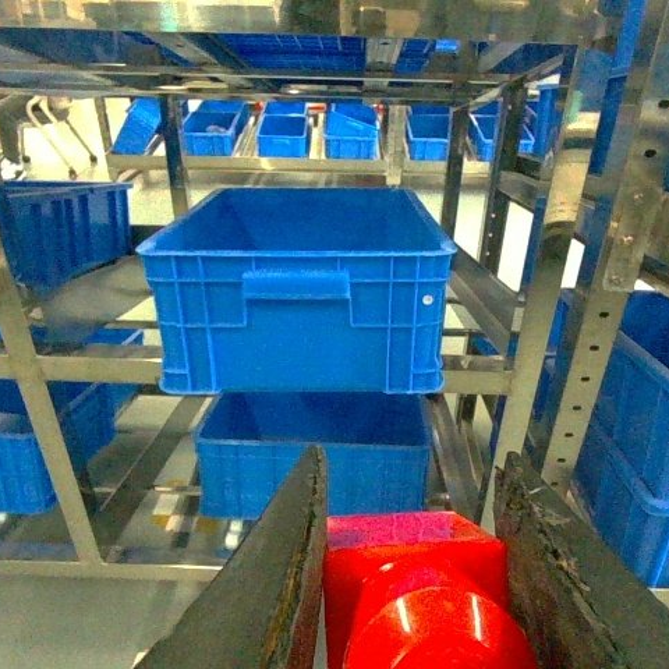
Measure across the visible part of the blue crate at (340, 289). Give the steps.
Real span: about 29.8 cm
Edges: (154, 291), (445, 289)
Span in the image = sqrt((445 - 154)^2 + (291 - 289)^2) = 291 px
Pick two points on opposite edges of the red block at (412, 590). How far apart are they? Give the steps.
Real span: about 2.6 cm
Edges: (325, 590), (506, 590)
Span in the image = 506 - 325 = 181 px
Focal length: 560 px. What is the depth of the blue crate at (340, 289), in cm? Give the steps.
Distance = focal length * real span / span in the image = 560 * 29.8 / 291 = 57.3 cm
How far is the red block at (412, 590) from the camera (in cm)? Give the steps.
Distance = focal length * real span / span in the image = 560 * 2.6 / 181 = 8.0 cm
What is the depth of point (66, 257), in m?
1.073
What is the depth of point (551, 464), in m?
0.830
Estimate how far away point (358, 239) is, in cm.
94.4
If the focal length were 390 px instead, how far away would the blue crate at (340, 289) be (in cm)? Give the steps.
Distance = focal length * real span / span in the image = 390 * 29.8 / 291 = 39.9 cm
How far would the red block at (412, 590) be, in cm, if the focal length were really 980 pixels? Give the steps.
Distance = focal length * real span / span in the image = 980 * 2.6 / 181 = 14.1 cm
